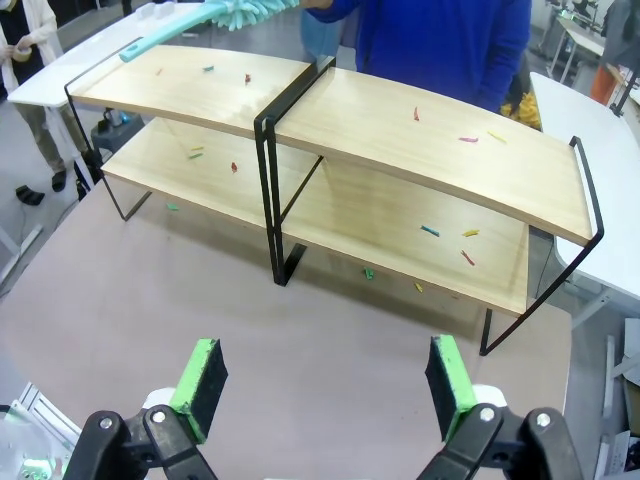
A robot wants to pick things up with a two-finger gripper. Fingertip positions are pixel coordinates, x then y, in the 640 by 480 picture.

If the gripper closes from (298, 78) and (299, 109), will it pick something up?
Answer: No

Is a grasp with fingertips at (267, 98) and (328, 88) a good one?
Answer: Yes

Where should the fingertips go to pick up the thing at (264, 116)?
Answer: [[279, 86], [318, 102]]

